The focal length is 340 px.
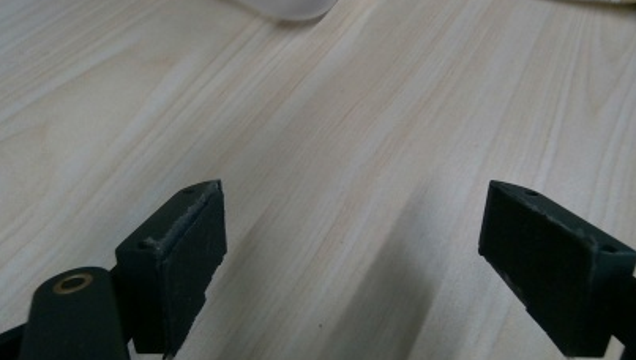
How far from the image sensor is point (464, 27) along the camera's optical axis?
0.174 metres

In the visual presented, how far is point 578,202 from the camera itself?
137mm

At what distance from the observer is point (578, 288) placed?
0.205 feet

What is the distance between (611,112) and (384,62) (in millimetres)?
111

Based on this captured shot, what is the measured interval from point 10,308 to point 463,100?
0.181 metres

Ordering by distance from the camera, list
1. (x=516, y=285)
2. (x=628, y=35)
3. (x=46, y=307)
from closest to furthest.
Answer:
(x=46, y=307) < (x=516, y=285) < (x=628, y=35)

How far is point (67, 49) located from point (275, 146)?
0.097 m

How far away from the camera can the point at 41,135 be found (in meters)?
0.126

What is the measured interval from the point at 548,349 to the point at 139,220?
0.474ft

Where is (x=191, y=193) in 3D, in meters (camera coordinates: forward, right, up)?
(0.084, -0.031, -0.003)

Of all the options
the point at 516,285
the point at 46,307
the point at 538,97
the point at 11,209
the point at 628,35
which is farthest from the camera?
the point at 628,35

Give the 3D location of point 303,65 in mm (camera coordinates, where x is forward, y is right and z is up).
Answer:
(152, -6, 51)

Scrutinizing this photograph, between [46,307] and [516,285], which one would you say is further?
[516,285]

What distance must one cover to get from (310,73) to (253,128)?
3.7 cm

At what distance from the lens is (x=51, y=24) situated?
147 mm

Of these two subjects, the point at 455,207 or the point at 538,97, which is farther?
the point at 538,97

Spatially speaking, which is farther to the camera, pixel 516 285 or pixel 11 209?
pixel 11 209

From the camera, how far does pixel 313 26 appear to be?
16.3cm

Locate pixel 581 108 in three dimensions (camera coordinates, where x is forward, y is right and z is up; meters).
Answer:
(0.159, 0.125, 0.034)

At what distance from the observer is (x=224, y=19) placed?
0.521 ft

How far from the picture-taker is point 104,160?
125 mm

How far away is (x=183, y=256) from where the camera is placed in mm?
70

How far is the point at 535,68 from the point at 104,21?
20.3 cm
